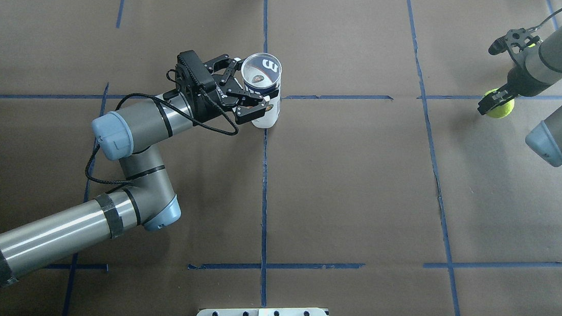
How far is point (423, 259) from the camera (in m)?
0.763
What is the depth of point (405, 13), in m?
0.989
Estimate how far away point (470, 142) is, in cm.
85.7
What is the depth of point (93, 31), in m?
0.967
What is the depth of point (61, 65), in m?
0.928
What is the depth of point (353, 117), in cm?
88.7
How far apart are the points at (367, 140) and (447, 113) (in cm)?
21.8
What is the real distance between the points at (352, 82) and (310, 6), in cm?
25.8
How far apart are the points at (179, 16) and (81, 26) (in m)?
0.267
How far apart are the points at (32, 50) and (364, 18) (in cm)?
88.9
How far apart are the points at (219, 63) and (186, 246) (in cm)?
39.2
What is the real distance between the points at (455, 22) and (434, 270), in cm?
65.8
